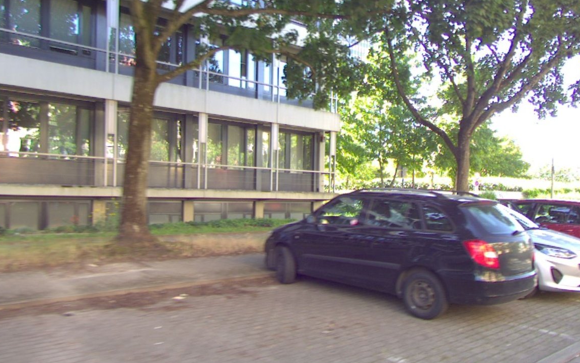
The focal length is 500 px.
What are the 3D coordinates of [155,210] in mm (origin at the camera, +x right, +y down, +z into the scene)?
(-5254, 1087, 19526)

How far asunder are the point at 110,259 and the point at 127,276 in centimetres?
124

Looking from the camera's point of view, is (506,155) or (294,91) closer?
(294,91)

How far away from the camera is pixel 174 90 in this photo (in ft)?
61.6

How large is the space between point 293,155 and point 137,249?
1692 cm

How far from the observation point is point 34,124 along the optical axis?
57.1ft

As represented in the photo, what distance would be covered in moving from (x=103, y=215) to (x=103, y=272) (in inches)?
227

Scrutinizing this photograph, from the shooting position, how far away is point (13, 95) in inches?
638

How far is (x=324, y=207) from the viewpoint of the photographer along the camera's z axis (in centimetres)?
752

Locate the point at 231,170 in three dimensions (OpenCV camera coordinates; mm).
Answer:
(-2560, -451, 22089)

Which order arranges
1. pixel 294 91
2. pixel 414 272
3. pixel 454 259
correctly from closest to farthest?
pixel 454 259 < pixel 414 272 < pixel 294 91

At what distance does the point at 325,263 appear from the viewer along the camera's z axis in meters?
7.18

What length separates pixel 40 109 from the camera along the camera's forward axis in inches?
659

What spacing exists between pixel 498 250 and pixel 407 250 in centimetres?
107

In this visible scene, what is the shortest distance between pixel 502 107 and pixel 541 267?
38.9 ft

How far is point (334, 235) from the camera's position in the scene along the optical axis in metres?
7.17

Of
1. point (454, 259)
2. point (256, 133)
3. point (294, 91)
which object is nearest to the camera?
point (454, 259)

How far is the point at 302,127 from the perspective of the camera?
81.0ft

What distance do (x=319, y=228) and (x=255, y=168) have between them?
1583cm

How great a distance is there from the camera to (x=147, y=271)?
24.5ft

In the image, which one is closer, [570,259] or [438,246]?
[438,246]

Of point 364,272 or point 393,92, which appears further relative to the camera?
point 393,92

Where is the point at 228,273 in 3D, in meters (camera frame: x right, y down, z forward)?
(-0.96, 1.38, 7.75)
